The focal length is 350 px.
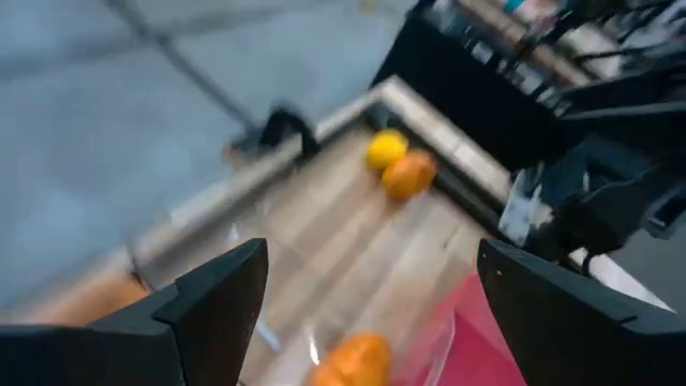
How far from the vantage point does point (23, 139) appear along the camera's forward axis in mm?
1244

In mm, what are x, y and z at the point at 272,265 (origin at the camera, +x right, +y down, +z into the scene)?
(-83, 79, 396)

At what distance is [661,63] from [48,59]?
1.997 metres

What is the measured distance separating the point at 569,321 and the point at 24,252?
1.436 meters

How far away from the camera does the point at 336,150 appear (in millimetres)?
542

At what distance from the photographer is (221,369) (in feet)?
0.247

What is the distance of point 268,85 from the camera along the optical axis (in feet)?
6.297

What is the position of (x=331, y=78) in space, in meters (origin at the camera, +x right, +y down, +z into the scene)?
(-0.085, -0.736, 2.183)

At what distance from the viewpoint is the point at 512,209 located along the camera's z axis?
59.8 cm

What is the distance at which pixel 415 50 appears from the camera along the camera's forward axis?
151.5 cm

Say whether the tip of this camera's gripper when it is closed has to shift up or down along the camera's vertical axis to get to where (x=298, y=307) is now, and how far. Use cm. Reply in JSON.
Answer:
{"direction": "down", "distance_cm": 10.3}

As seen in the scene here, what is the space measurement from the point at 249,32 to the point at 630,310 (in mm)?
2390

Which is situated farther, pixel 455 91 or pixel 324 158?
pixel 455 91

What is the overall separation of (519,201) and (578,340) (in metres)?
0.614

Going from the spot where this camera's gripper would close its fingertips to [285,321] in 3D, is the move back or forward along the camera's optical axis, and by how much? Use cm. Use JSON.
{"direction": "forward", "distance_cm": 25.7}

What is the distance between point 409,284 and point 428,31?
50.75 inches

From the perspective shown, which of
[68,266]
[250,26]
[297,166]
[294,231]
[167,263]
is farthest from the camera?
[250,26]

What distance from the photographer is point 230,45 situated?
1.991 m

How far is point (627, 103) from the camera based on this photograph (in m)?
0.275

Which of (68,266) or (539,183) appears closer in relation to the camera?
(539,183)

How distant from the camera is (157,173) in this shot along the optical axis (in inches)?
54.01

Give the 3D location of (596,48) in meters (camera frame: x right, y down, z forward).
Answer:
(1.066, -0.624, 1.456)

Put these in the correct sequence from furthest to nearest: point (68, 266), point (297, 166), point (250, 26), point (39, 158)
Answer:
point (250, 26) → point (39, 158) → point (68, 266) → point (297, 166)

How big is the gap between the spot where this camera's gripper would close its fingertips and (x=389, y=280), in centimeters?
35.2

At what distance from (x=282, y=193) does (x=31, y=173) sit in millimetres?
1249

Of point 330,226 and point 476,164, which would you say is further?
point 476,164

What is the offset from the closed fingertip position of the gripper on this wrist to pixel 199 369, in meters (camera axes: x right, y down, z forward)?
(-0.038, 0.015, -0.043)
